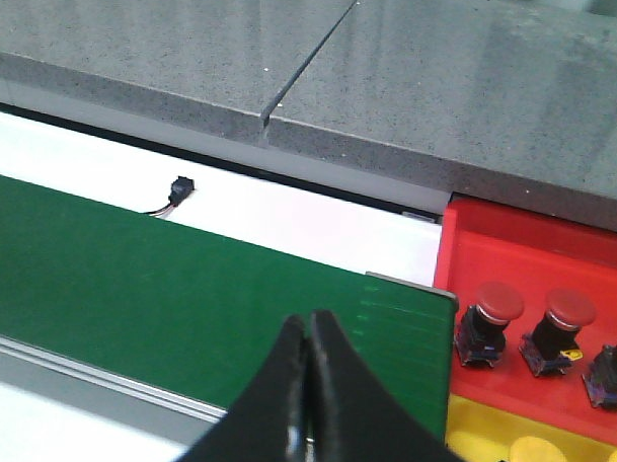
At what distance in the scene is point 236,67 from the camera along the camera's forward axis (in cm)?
64.1

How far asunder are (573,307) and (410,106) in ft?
1.00

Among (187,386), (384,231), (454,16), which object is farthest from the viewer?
(454,16)

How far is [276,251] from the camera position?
43.3cm

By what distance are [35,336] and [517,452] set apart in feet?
1.07

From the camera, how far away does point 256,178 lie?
0.63 meters

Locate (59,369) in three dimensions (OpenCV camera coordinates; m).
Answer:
(-0.176, 0.098, 0.358)

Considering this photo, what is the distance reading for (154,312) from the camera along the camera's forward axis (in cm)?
37.7

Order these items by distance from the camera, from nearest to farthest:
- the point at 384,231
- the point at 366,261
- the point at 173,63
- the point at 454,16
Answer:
the point at 366,261
the point at 384,231
the point at 173,63
the point at 454,16

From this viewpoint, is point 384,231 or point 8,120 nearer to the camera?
point 384,231

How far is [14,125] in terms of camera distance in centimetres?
65.7

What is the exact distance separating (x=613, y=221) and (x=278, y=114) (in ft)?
1.20

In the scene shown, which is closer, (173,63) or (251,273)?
(251,273)

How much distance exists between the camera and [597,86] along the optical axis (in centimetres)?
70.0

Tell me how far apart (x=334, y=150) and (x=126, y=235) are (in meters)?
0.24

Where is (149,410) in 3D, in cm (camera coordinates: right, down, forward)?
(-12.4, 14.0, 39.5)

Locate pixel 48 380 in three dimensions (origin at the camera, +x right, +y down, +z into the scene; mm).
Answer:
(-209, 120, 406)

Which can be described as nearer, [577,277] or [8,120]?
[577,277]

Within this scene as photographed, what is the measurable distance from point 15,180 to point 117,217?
0.11 meters

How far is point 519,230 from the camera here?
559mm

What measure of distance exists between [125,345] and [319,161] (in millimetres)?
312

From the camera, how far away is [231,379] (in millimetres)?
343

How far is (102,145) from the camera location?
2.113 feet
